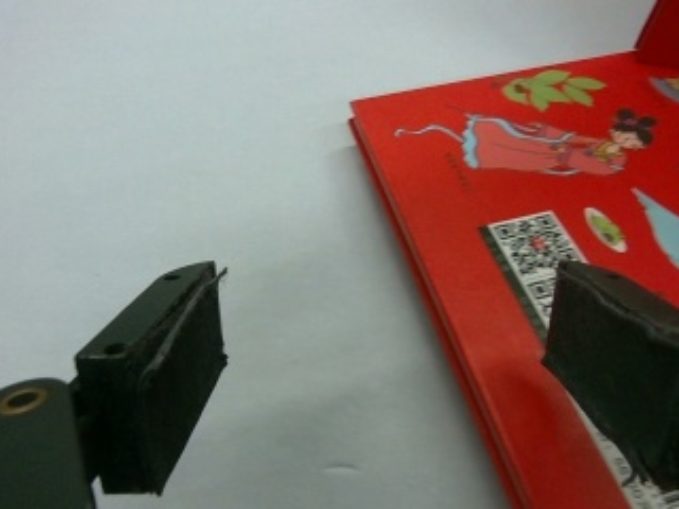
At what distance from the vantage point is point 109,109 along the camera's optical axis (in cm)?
21.7

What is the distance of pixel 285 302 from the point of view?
0.517 ft

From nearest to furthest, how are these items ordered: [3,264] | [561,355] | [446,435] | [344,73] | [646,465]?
[646,465] → [561,355] → [446,435] → [3,264] → [344,73]

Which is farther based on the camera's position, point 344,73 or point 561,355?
point 344,73

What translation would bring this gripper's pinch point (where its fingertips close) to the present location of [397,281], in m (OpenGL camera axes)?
(0.008, -0.002, -0.048)

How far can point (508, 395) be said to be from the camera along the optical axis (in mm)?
102

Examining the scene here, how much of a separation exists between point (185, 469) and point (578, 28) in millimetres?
288

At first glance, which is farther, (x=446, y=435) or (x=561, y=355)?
(x=446, y=435)

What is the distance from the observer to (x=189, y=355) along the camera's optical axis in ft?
0.264

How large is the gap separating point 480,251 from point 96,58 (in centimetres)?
22.0

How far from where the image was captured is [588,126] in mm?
187

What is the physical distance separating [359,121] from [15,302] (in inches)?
5.60

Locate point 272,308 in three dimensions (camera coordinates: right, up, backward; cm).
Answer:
(-2.2, -1.8, -15.6)

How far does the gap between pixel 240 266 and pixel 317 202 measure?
0.040 metres

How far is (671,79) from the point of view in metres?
0.206

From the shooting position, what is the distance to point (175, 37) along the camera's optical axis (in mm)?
252

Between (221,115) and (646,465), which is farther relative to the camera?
(221,115)

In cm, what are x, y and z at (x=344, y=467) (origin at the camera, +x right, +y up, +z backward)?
(0.2, -5.9, -12.7)

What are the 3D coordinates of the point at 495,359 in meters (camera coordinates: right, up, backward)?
(0.038, -0.025, -0.111)

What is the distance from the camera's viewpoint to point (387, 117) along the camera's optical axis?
191mm

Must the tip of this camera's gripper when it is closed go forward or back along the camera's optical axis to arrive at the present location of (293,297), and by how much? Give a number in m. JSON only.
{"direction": "forward", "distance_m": 0.045}

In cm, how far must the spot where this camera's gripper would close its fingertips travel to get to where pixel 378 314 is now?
4.3

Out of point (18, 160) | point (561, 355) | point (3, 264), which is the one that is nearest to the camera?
point (561, 355)

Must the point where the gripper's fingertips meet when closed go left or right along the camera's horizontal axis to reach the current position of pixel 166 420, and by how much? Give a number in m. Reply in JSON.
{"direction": "left", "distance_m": 0.039}

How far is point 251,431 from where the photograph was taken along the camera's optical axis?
5.25 inches

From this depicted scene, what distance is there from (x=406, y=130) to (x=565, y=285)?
4.48 inches

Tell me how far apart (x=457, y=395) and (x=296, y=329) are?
5.5 centimetres
